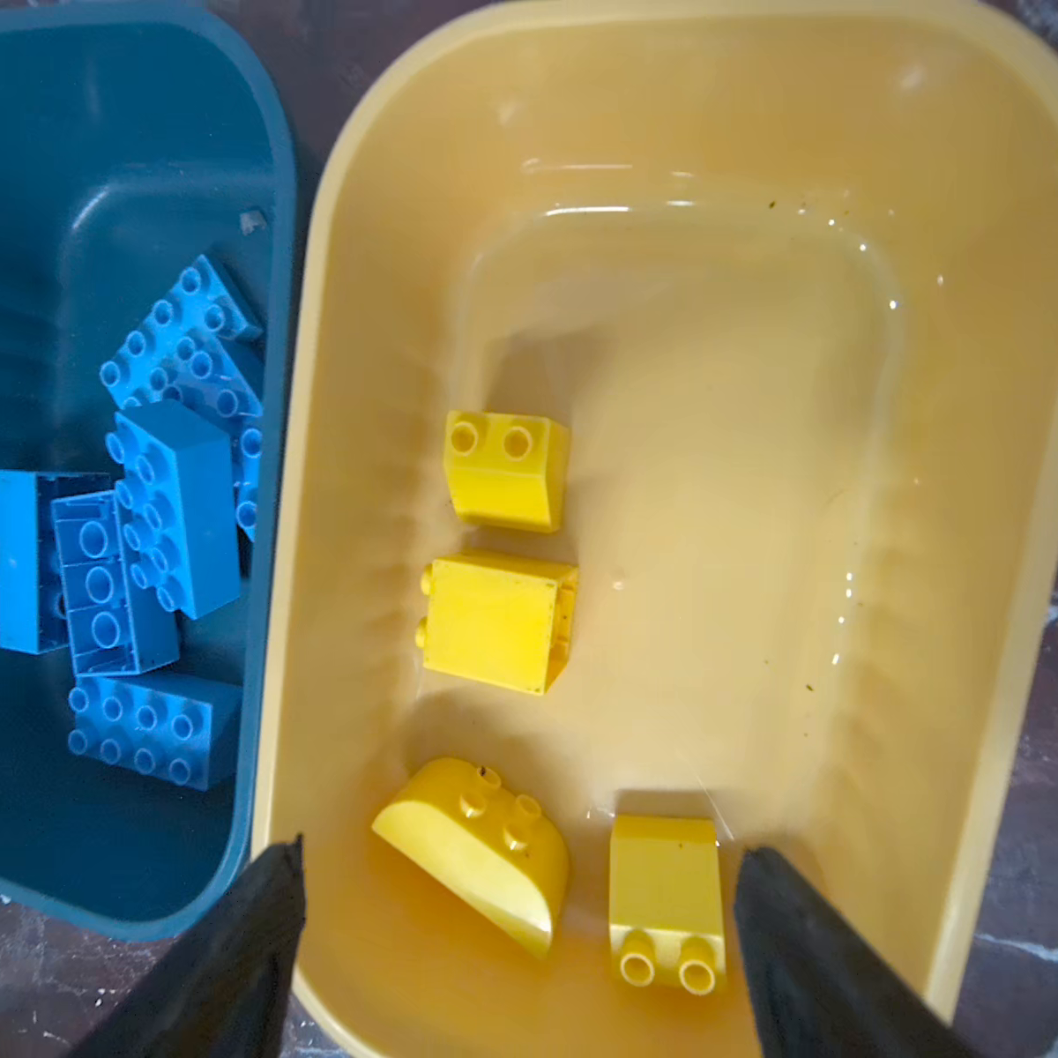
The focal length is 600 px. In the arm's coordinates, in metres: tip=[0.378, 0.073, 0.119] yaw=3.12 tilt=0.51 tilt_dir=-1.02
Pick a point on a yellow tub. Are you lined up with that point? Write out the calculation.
Yellow tub: at (748, 236)
Spot straight below the gripper: (600, 681)
Error right in the picture ≈ 0.043 m
Error up in the picture ≈ 0.128 m
Picture right, in the arm's axes = (cos(yaw), sin(yaw)) = (cos(3.12), sin(3.12)) = (-1.000, 0.022)
Picture up, in the arm's axes = (-sin(yaw), cos(yaw)) = (-0.022, -1.000)
Move = error right · picture right + error up · picture up = 0.043 · (-1.000, 0.022) + 0.128 · (-0.022, -1.000) = (-0.046, -0.127) m
New position = tip + move = (0.378, 0.073) + (-0.046, -0.127) = (0.332, -0.054) m
Length of the move = √((-0.046)² + (-0.127)²) = 0.135 m
Lined up (within 0.02 m)? 0.135 ≥ 0.02, so no
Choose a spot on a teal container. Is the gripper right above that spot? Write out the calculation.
Teal container: at (71, 148)
Spot straight below the gripper: (600, 681)
Error right in the picture ≈ -0.184 m
Error up in the picture ≈ 0.174 m
Picture right, in the arm's axes = (cos(yaw), sin(yaw)) = (cos(3.12), sin(3.12)) = (-1.000, 0.022)
Picture up, in the arm's axes = (-sin(yaw), cos(yaw)) = (-0.022, -1.000)
Move = error right · picture right + error up · picture up = -0.184 · (-1.000, 0.022) + 0.174 · (-0.022, -1.000) = (0.180, -0.178) m
New position = tip + move = (0.378, 0.073) + (0.180, -0.178) = (0.558, -0.105) m
Length of the move = √(0.180² + (-0.178)²) = 0.253 m
Lined up (within 0.02 m)? 0.253 ≥ 0.02, so no
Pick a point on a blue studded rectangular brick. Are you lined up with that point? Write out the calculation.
Blue studded rectangular brick: at (124, 637)
Spot straight below the gripper: (600, 681)
Error right in the picture ≈ -0.174 m
Error up in the picture ≈ 0.009 m
Picture right, in the arm's axes = (cos(yaw), sin(yaw)) = (cos(3.12), sin(3.12)) = (-1.000, 0.022)
Picture up, in the arm's axes = (-sin(yaw), cos(yaw)) = (-0.022, -1.000)
Move = error right · picture right + error up · picture up = -0.174 · (-1.000, 0.022) + 0.009 · (-0.022, -1.000) = (0.174, -0.013) m
New position = tip + move = (0.378, 0.073) + (0.174, -0.013) = (0.552, 0.060) m
Length of the move = √(0.174² + (-0.013)²) = 0.174 m
Lined up (within 0.02 m)? 0.174 ≥ 0.02, so no
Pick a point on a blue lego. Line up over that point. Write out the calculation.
Blue lego: at (25, 490)
Spot straight below the gripper: (600, 681)
Error right in the picture ≈ -0.203 m
Error up in the picture ≈ 0.061 m
Picture right, in the arm's axes = (cos(yaw), sin(yaw)) = (cos(3.12), sin(3.12)) = (-1.000, 0.022)
Picture up, in the arm's axes = (-sin(yaw), cos(yaw)) = (-0.022, -1.000)
Move = error right · picture right + error up · picture up = -0.203 · (-1.000, 0.022) + 0.061 · (-0.022, -1.000) = (0.202, -0.065) m
New position = tip + move = (0.378, 0.073) + (0.202, -0.065) = (0.580, 0.008) m
Length of the move = √(0.202² + (-0.065)²) = 0.212 m
Lined up already (within 0.02 m)? 0.212 ≥ 0.02, so no
